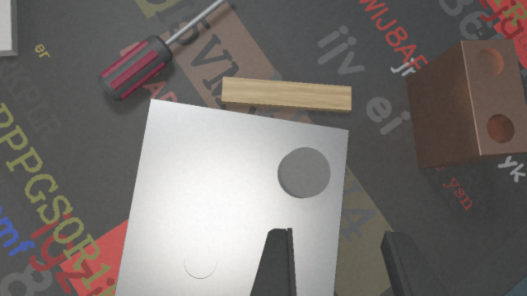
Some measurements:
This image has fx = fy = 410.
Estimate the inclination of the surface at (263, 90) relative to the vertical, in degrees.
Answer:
90
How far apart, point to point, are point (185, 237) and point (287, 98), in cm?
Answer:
12.3
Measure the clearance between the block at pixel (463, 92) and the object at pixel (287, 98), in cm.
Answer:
4.9
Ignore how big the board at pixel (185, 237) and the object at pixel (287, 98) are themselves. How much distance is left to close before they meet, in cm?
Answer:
0.7
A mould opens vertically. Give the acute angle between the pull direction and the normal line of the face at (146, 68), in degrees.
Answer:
53
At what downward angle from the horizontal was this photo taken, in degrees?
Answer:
78
